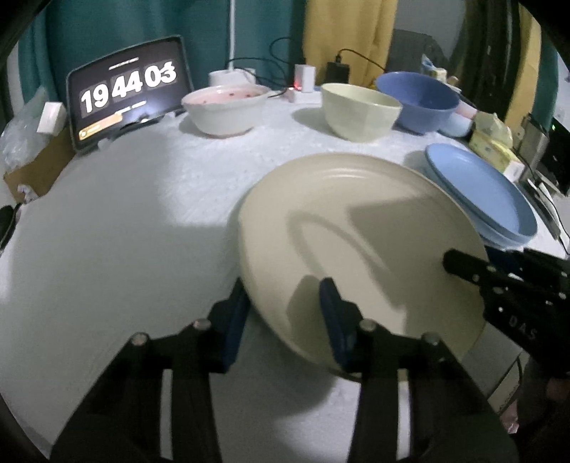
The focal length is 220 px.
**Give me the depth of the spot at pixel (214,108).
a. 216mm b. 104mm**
a.

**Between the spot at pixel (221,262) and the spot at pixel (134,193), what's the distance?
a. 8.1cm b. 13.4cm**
b.

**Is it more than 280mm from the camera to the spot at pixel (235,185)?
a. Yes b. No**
b.

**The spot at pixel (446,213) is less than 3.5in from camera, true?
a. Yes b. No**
b.

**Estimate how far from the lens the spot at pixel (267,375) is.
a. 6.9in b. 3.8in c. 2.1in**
b.

